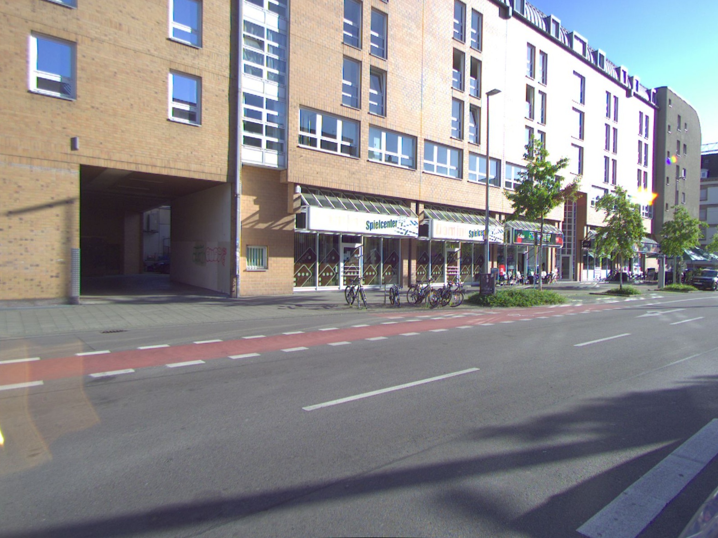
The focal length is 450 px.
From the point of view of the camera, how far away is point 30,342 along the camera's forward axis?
8.91m

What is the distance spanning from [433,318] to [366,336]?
4.06 meters

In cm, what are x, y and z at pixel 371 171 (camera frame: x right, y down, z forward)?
(64, -456, 2169)

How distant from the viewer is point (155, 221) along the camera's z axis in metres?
36.1

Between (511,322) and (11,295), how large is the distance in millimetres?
14431

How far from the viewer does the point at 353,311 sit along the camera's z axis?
584 inches

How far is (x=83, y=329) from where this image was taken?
10541 millimetres

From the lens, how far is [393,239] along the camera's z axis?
947 inches

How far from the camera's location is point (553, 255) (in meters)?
34.1

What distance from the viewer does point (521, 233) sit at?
29.0 metres

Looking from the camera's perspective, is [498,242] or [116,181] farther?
[498,242]

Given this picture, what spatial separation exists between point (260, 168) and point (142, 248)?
16.8 meters

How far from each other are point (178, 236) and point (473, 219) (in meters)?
17.3

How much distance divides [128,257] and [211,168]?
16941 mm

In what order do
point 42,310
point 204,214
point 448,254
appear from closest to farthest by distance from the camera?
point 42,310, point 204,214, point 448,254

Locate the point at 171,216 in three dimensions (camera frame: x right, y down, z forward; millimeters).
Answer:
(-9885, -2661, 23900)

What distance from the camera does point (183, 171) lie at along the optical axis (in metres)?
16.3

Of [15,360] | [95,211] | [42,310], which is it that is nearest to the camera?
[15,360]

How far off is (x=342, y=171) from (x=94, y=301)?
11150mm

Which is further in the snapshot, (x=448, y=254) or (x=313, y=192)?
(x=448, y=254)

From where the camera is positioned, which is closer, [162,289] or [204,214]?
[162,289]

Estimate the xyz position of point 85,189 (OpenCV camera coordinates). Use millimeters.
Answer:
(-12642, -3563, 21156)

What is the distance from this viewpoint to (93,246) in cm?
2659
